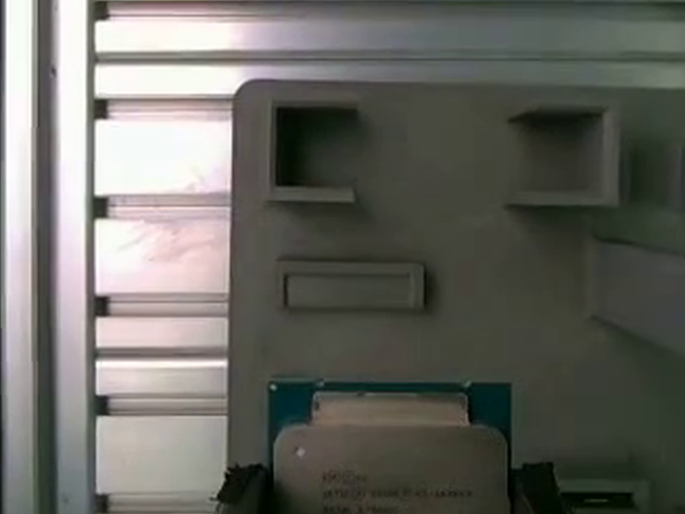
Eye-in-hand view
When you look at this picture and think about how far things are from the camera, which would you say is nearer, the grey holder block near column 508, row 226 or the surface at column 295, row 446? surface at column 295, row 446
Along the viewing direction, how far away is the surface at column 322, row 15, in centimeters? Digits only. 32.8
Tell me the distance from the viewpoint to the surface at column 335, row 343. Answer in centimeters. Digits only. 33.1
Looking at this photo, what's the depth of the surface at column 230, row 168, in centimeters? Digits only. 33.1
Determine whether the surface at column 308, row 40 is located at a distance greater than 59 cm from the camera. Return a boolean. false
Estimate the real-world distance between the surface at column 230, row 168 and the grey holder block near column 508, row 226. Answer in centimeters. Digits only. 11.3
